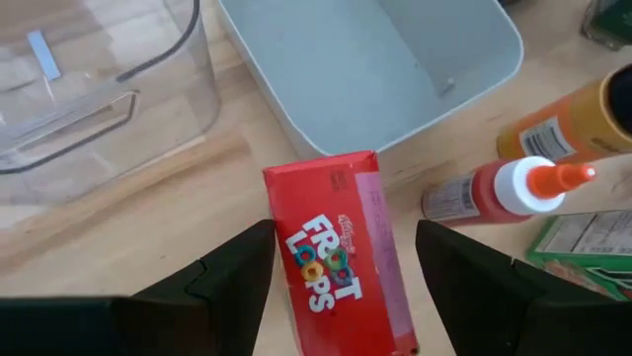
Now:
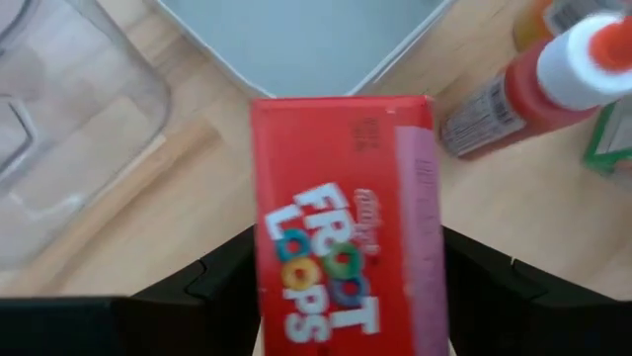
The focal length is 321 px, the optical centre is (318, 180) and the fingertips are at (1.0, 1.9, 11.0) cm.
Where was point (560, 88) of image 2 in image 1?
[504, 197]
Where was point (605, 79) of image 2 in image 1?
[533, 200]
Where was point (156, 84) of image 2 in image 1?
[212, 94]
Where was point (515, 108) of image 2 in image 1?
[475, 200]
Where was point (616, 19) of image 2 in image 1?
[548, 162]
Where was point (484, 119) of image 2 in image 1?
[454, 200]
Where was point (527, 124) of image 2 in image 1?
[481, 213]
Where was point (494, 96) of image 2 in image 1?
[464, 186]
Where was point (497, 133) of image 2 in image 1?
[460, 213]
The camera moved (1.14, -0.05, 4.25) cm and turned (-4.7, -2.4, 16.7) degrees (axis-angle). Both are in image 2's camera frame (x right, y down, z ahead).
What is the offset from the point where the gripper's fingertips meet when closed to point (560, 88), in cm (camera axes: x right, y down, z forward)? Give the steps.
Match in image 1: (504, 197)
Lens distortion: small
Without the rotation = (504, 197) rotated by (4.7, 2.4, -16.7) degrees = (516, 113)
Disparity in x = 516 - 560 = -44 px
Pixels from centre = 516 - 318 = 198 px
Depth = (focal length * move right - pixels from centre * move ahead) / disparity = (321 * 1.14 - 198 * 4.25) / (-44) = (365.94 - 841.5) / (-44) = -475.56 / (-44) = 10.8 cm
Right of the camera ≈ 8.3 cm
Down from the camera ≈ -3.2 cm
Offset = (right, down, depth) - fingertips = (8.3, -3.2, 10.8) - (1.0, 1.9, 11.0) = (7.3, -5.1, -0.2) cm
Between the fingers? no
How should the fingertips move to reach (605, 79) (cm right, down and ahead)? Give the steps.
Match in image 1: (533, 200)
Lens distortion: small
Without the rotation = (533, 200) rotated by (4.7, 2.4, -16.7) degrees = (547, 107)
Disparity in x = 547 - 605 = -58 px
Pixels from centre = 547 - 318 = 229 px
Depth = (focal length * move right - pixels from centre * move ahead) / disparity = (321 * 1.14 - 229 * 4.25) / (-58) = (365.94 - 973.25) / (-58) = -607.31 / (-58) = 10.5 cm
Right of the camera = (x - centre x) * depth / focal length = (605 - 318) * 10.5 / 321 = 9.4 cm
Down from the camera = (y - centre y) * depth / focal length = (79 - 180) * 10.5 / 321 = -3.3 cm
Offset = (right, down, depth) - fingertips = (9.4, -3.3, 10.5) - (1.0, 1.9, 11.0) = (8.4, -5.2, -0.5) cm
Between the fingers? no
